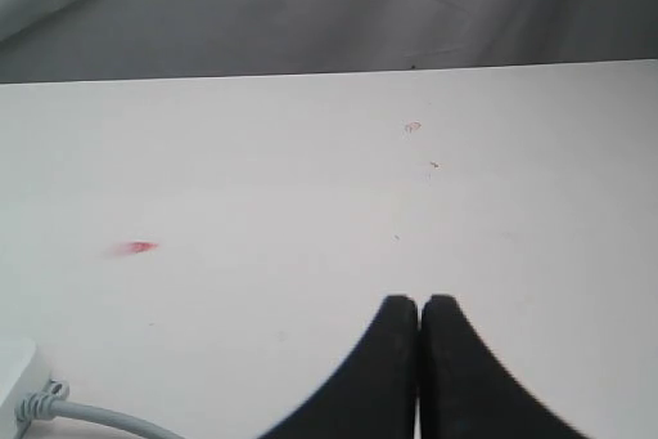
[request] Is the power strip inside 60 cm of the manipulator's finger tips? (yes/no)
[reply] Yes
